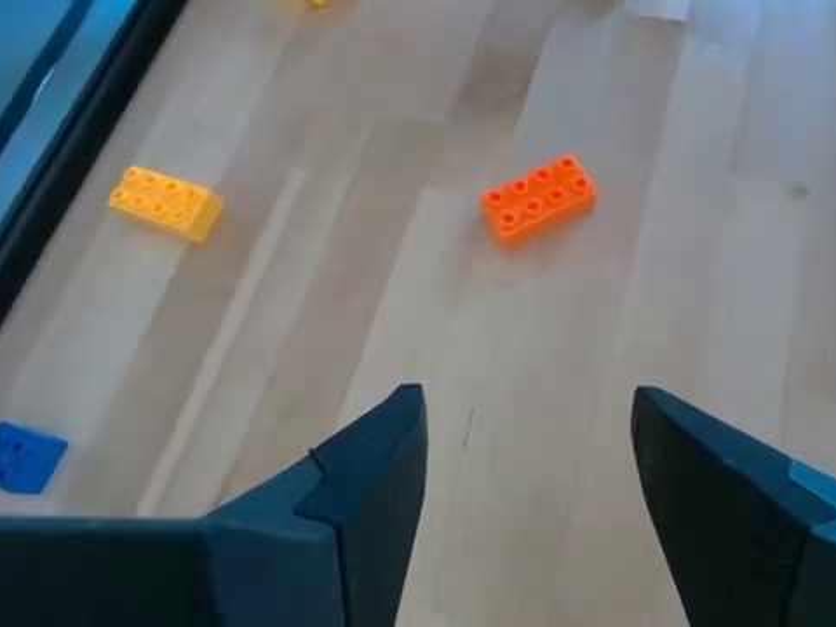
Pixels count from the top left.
For the blue block at (x=13, y=467), what's the left/right correction for the gripper? Report lengths in mm. A rough figure will do. Reply in plain English.
The horizontal offset in the image from the tool tip to the blue block at (x=13, y=467) is 271 mm to the left.

In the direction the gripper is pointing, how far off is the blue block at (x=13, y=467)? Report lengths in mm. A rough figure will do. Reply in plain English.
The fingertips would draw even with the blue block at (x=13, y=467) after a forward move of 169 mm.

In the image, to point at the blue block at (x=13, y=467), up or down for the end effector? Reply in plain English.
In the wrist camera image, pointing straight at the blue block at (x=13, y=467) requires the gripper to move down.

